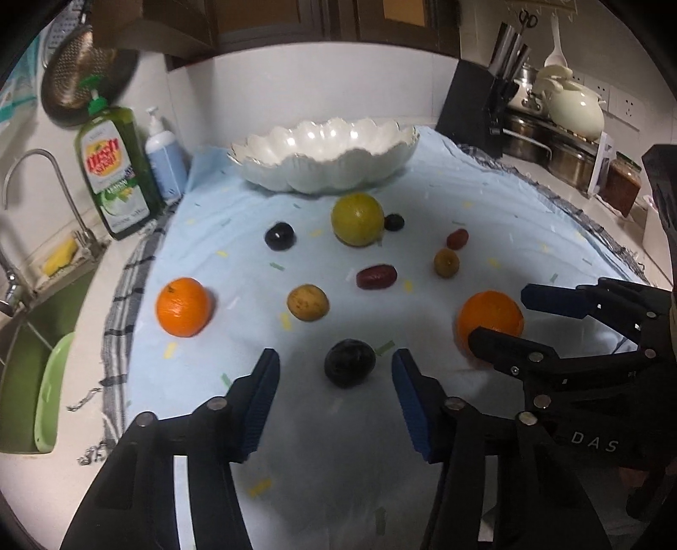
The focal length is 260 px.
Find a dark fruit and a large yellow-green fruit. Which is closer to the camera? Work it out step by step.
Dark fruit: pixel (351, 359), depth ≈ 13.5 cm
Large yellow-green fruit: pixel (358, 218), depth ≈ 21.3 cm
Depths: 13.5 < 21.3
Closer to the camera: dark fruit
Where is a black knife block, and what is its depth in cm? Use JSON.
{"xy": [471, 117], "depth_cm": 41.4}
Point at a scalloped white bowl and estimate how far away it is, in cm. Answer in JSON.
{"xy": [313, 169], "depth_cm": 25.7}
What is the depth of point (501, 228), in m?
0.247
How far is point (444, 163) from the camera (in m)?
0.404
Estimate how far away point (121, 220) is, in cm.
30.3
